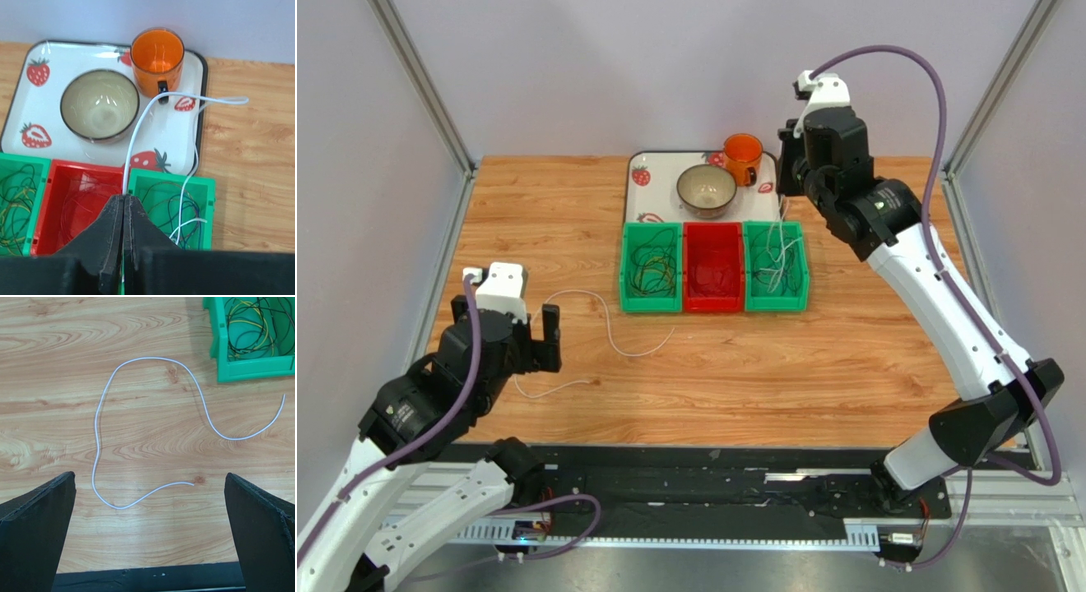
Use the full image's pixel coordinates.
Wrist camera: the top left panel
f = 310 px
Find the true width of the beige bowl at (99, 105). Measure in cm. Around 12.7 cm across.
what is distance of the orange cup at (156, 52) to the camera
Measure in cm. It's 53.0 cm away.
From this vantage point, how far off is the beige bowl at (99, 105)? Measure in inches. The depth is 21.6 in.
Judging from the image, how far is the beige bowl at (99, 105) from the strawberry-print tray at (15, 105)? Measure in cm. Straight line: 16.4 cm.
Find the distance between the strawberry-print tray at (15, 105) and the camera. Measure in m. I'd estimate 0.577 m.
